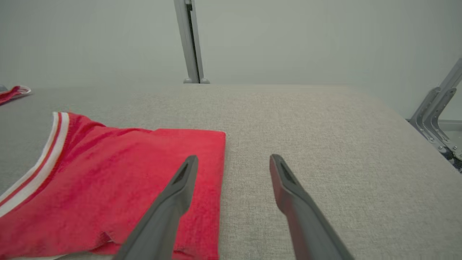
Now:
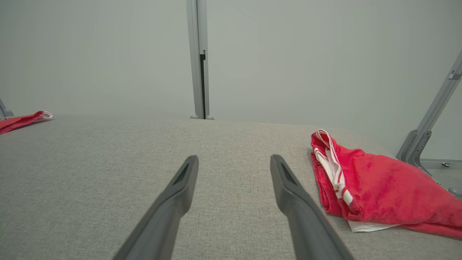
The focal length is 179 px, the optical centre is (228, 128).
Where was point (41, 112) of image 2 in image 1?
[18, 87]
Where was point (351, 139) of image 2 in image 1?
[357, 100]
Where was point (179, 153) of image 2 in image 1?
[151, 125]
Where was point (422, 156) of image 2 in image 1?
[441, 118]
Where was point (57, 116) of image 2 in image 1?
[36, 90]
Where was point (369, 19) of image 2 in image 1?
out of view
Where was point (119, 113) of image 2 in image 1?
[111, 81]
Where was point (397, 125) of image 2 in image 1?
[417, 81]
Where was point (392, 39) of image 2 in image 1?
out of view
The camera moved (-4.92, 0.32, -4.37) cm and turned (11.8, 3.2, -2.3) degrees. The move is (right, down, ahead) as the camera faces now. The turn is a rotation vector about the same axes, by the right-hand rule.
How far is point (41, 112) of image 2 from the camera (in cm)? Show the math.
Same point in image 1: (18, 87)
Lens distortion: too large to triangulate
Depth ≈ 42.3 cm
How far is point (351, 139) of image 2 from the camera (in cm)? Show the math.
Same point in image 1: (357, 100)
Lens distortion: small
Without the rotation = (357, 100) rotated by (-11.8, -3.2, 2.3) degrees = (342, 142)
Parallax in x = 342 - 351 = -9 px, too small to triangulate
Depth ≈ 41.3 cm
